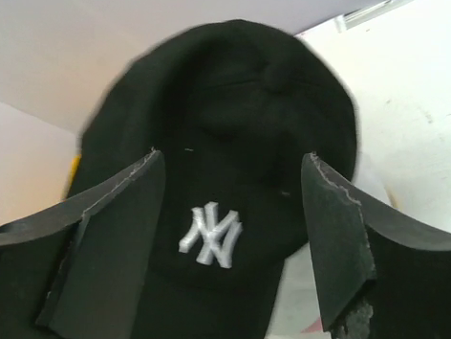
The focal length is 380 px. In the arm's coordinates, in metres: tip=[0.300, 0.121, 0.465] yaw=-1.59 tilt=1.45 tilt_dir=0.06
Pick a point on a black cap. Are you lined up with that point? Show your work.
Black cap: pixel (233, 99)
Where the gripper would land if it went straight down: (441, 287)
Offset right in the picture ≈ -0.031 m
Offset up in the picture ≈ 0.065 m
Picture right, in the arm's axes = (cos(yaw), sin(yaw)) = (cos(-1.59), sin(-1.59)) = (-0.019, -1.000)
Picture up, in the arm's axes = (-sin(yaw), cos(yaw)) = (1.000, -0.019)
Move = offset right × picture right + offset up × picture up = -0.031 × (-0.019, -1.000) + 0.065 × (1.000, -0.019) = (0.066, 0.030) m
New position = tip + move = (0.300, 0.121) + (0.066, 0.030) = (0.366, 0.151) m
Length of the move = √(0.066² + 0.030²) = 0.072 m
Lined up (within 0.02 m)? 0.072 ≥ 0.02, so no
